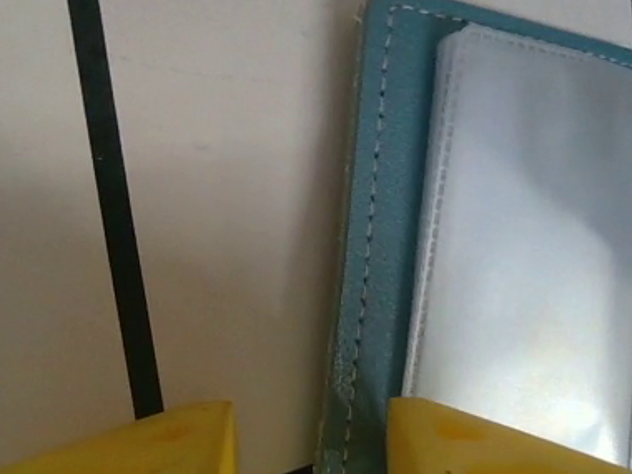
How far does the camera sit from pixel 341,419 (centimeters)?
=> 9.9 centimeters.
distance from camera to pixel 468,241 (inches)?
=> 4.1 inches.
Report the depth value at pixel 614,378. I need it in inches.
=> 4.7 inches.
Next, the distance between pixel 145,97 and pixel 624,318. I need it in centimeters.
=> 9.2 centimeters.
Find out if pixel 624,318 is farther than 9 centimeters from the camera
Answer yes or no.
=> Yes.
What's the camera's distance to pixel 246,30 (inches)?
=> 3.6 inches.
